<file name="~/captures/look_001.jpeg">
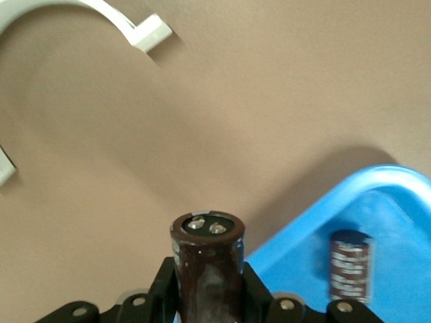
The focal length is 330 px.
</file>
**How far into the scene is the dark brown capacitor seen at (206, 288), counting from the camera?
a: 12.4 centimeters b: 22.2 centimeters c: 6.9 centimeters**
a

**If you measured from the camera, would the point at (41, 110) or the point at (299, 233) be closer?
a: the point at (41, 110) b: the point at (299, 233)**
b

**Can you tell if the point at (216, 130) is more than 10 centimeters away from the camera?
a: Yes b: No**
a

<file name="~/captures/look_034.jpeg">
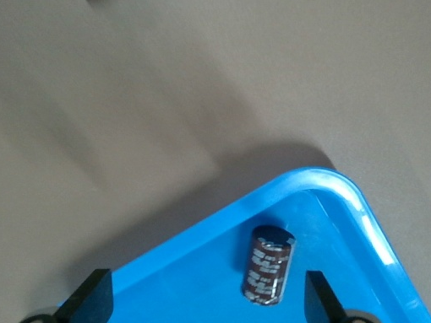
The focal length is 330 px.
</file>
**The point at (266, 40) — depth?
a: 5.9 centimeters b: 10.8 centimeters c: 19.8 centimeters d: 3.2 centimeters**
c

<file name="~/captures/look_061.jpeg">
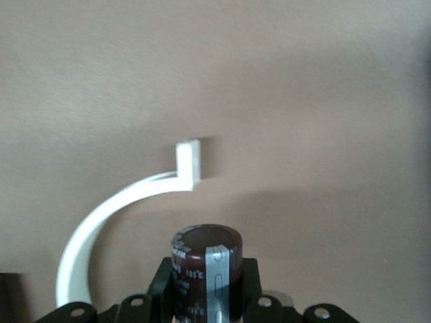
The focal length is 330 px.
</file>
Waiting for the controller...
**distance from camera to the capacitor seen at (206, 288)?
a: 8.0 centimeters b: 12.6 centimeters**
b

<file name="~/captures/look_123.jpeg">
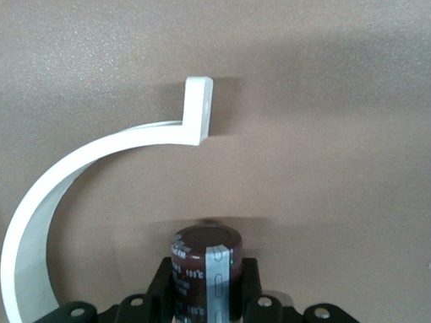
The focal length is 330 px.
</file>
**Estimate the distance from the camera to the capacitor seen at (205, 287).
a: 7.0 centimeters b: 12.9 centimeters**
b

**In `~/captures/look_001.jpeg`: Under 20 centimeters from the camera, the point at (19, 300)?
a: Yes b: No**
b

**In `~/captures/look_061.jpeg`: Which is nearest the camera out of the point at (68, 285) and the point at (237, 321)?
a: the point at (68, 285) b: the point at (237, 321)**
b

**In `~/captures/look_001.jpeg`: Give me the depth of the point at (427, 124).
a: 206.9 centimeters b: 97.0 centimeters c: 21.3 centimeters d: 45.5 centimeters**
c

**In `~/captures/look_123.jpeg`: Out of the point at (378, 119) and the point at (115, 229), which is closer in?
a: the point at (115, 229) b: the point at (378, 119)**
b

